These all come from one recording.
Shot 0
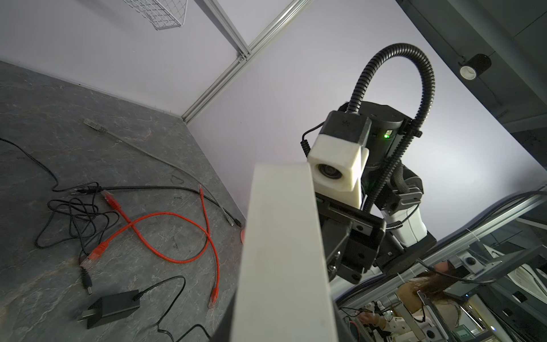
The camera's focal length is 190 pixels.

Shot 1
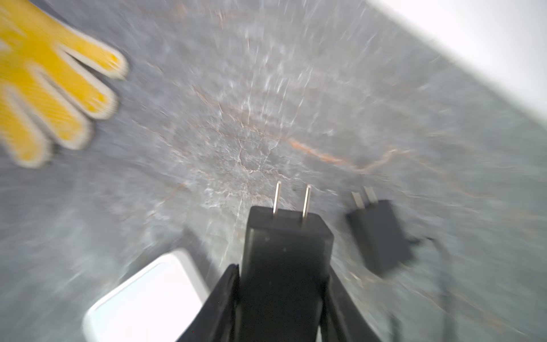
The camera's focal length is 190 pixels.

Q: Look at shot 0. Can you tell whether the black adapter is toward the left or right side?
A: left
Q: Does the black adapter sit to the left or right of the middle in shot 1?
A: right
